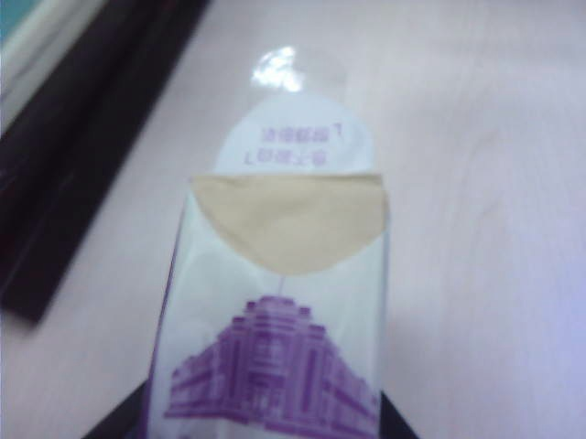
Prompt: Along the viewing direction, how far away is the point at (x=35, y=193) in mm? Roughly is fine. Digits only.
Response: 215

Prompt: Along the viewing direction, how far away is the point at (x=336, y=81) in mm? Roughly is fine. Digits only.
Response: 274

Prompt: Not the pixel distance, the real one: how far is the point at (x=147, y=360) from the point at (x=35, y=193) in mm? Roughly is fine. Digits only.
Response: 105

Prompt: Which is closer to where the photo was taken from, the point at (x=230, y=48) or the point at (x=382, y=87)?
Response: point at (x=382, y=87)

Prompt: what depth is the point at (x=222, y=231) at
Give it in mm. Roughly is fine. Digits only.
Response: 98

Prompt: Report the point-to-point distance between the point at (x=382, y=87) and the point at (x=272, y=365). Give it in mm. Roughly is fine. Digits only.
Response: 225

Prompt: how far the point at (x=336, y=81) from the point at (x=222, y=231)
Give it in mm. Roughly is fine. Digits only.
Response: 204

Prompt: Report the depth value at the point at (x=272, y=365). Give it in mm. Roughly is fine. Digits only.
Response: 81

